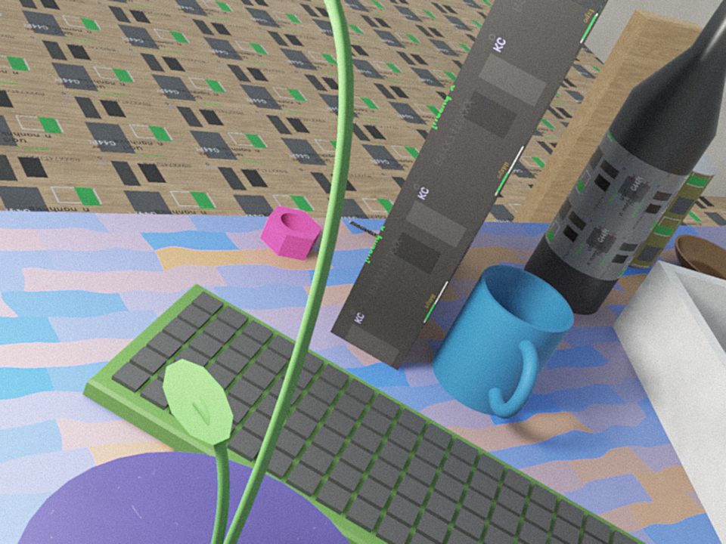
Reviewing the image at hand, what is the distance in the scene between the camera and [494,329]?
0.659 m

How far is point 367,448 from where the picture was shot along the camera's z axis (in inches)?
23.19

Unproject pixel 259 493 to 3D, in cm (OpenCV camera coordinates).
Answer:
(-4.0, 8.7, 38.5)

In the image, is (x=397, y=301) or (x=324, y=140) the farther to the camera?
(x=324, y=140)

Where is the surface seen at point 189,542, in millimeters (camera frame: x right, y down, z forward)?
(-62, 97, 353)

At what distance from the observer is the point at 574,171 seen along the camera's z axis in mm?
2297

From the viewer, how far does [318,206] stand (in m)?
2.704

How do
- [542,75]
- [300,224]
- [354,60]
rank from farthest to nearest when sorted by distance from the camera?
1. [354,60]
2. [300,224]
3. [542,75]

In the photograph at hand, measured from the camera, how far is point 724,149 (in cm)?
389.4

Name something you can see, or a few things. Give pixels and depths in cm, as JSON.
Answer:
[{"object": "keyboard", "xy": [338, 438], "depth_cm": 58.6}, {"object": "mug", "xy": [501, 341], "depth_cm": 66.0}]

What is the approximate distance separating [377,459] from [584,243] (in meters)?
0.329

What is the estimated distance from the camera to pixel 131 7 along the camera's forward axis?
3269 mm

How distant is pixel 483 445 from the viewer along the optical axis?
663 mm

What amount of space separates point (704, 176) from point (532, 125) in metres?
0.403

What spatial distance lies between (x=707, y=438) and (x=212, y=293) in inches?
14.70

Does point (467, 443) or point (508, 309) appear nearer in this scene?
point (467, 443)

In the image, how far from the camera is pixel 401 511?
1.830 ft

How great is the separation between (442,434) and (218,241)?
8.93 inches
